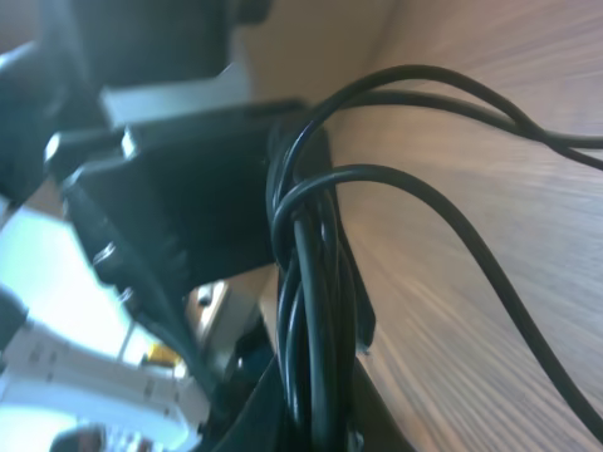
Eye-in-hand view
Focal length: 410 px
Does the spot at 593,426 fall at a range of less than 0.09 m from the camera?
no
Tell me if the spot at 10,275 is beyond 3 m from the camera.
no
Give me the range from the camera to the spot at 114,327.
~2.44 m
